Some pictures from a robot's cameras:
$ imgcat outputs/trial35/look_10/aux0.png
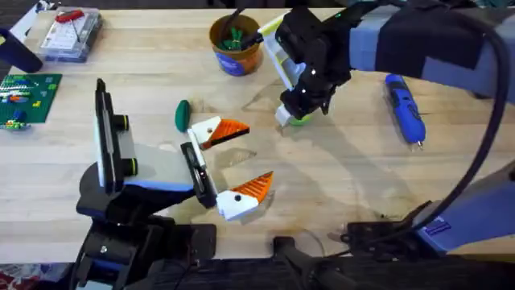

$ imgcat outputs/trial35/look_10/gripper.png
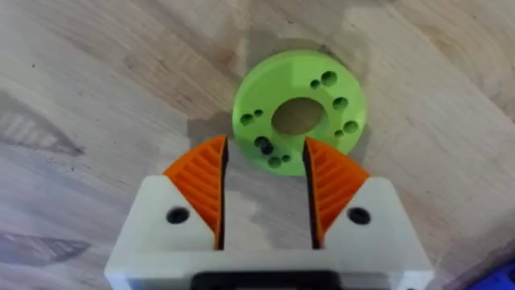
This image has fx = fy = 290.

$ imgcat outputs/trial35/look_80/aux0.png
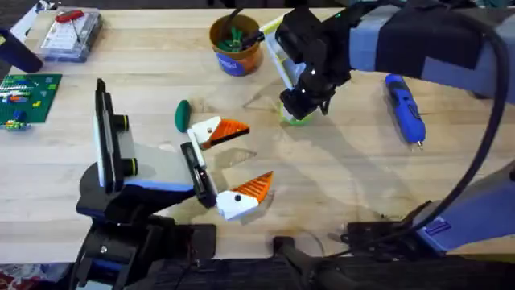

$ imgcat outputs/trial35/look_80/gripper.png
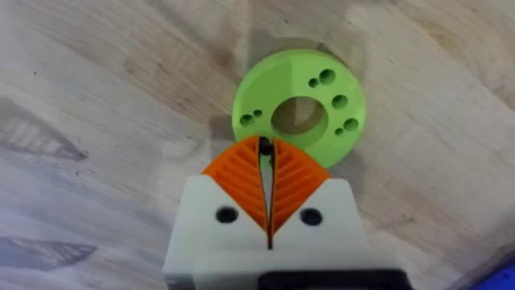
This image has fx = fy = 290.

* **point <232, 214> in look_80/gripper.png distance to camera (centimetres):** 14.4
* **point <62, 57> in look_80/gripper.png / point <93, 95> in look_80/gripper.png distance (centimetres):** 2.9
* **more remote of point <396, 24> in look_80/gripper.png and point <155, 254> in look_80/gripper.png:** point <155, 254> in look_80/gripper.png
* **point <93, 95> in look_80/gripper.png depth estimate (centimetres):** 20.3
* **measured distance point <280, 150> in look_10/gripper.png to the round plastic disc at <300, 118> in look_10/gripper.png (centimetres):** 2.8
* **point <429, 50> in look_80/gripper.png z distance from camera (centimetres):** 19.4
